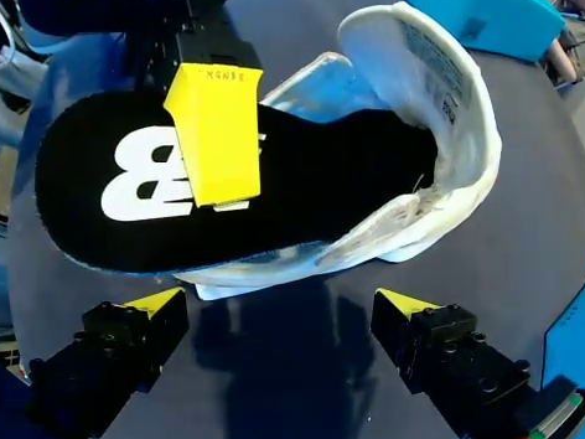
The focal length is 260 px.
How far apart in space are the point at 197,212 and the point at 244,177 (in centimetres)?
1.7

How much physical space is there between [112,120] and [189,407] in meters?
0.22

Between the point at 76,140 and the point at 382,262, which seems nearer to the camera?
the point at 76,140

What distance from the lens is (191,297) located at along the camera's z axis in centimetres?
18.8

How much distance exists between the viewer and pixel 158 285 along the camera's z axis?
0.19m

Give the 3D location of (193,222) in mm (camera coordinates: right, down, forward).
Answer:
(-28, 1, 70)

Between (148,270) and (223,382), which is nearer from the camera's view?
(148,270)

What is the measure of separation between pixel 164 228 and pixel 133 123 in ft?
0.10

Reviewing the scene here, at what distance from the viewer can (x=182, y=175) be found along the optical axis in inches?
2.69

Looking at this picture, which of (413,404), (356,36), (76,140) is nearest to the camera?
(76,140)

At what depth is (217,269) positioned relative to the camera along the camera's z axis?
0.359ft

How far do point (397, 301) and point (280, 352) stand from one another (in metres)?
0.12

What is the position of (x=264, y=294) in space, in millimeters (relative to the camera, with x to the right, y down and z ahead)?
(-21, 57, 192)

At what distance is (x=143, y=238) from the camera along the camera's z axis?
61 mm

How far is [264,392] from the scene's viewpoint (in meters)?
0.17

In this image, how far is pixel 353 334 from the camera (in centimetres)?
18.6

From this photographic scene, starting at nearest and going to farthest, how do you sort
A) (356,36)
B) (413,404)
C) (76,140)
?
(76,140), (356,36), (413,404)

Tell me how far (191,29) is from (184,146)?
36mm

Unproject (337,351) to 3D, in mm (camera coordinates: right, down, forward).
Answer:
(36, 103, 183)

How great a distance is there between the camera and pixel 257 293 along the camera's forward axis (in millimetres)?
192

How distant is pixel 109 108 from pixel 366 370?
226mm

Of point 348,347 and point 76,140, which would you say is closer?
point 76,140

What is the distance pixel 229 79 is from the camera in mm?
60
